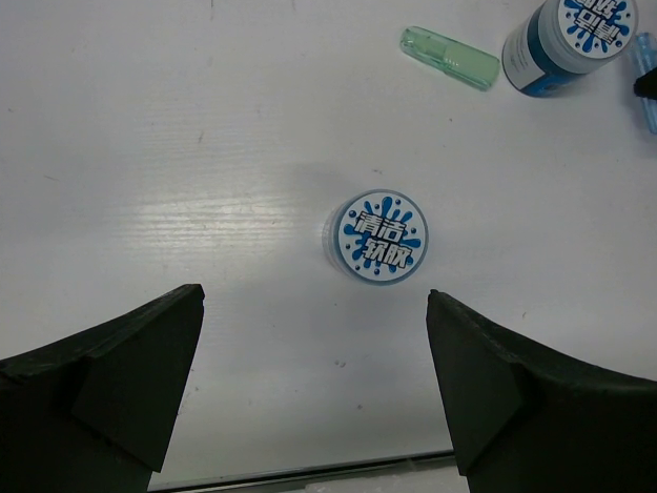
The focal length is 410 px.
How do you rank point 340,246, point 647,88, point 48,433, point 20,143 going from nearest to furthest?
point 48,433 → point 340,246 → point 20,143 → point 647,88

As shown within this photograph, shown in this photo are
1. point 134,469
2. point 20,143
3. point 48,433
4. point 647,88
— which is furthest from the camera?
point 647,88

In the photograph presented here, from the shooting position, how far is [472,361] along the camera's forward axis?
0.330 feet

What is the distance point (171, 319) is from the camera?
0.401 ft

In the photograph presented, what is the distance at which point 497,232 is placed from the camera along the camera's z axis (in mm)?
351

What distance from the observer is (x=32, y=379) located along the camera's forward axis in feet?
0.216

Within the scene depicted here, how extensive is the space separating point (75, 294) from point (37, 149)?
0.113 metres

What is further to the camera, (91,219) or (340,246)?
(91,219)

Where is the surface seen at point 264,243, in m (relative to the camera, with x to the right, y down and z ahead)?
(-0.051, -0.002, 0.329)

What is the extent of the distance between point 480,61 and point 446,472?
0.343m

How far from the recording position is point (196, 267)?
323 mm

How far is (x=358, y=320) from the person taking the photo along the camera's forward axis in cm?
33.8

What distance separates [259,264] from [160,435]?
21.8 cm

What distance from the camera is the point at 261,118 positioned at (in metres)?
0.329

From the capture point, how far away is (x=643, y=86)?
33.4cm

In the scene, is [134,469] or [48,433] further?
[134,469]

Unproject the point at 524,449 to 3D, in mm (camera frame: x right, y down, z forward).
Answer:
(36, 37, 74)

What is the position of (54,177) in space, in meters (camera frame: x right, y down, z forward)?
(-0.208, -0.053, 0.311)

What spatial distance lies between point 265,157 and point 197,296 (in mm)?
202

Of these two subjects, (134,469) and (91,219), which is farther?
(91,219)

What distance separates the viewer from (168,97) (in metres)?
0.321

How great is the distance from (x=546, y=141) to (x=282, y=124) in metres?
0.227

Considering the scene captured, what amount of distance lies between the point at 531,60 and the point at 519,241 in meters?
0.145
